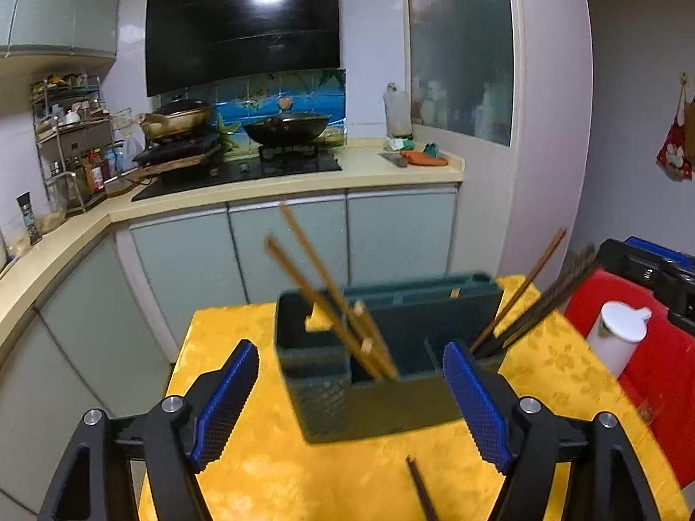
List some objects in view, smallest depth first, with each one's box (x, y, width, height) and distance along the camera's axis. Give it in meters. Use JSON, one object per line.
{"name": "wooden chopstick", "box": [361, 337, 25, 43], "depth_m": 0.179}
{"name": "wooden chopstick", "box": [353, 300, 46, 80], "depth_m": 0.187}
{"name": "wooden chopstick", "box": [279, 201, 118, 178], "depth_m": 0.192}
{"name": "wooden chopstick", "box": [264, 235, 117, 145], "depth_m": 0.207}
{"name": "dark green plastic basket", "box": [274, 275, 228, 168], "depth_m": 0.242}
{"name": "black gas stove", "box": [134, 130, 87, 37], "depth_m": 0.817}
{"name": "black wok", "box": [244, 113, 86, 34], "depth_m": 0.878}
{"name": "black gas stove", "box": [132, 145, 209, 56], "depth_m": 1.047}

